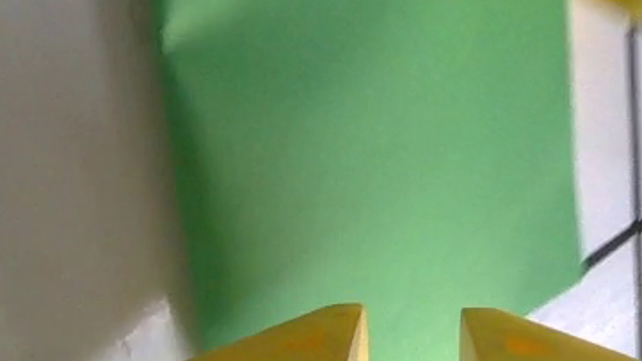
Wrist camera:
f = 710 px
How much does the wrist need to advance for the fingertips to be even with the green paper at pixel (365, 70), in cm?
4.1 cm.

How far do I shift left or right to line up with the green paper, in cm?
Left by 0.8 cm.

